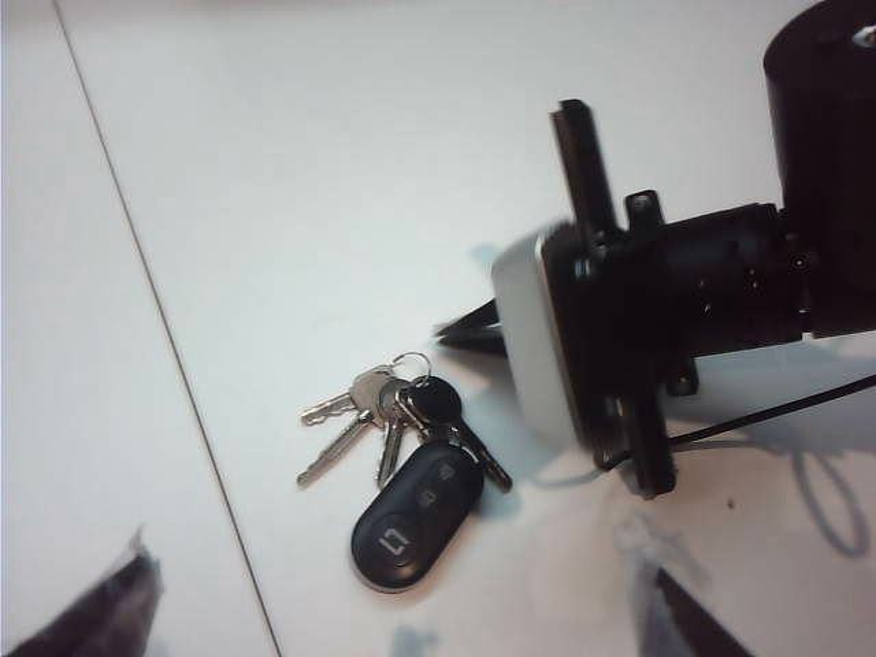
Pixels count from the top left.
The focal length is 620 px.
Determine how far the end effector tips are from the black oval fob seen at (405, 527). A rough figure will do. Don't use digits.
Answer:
one hundred sixty-two millimetres
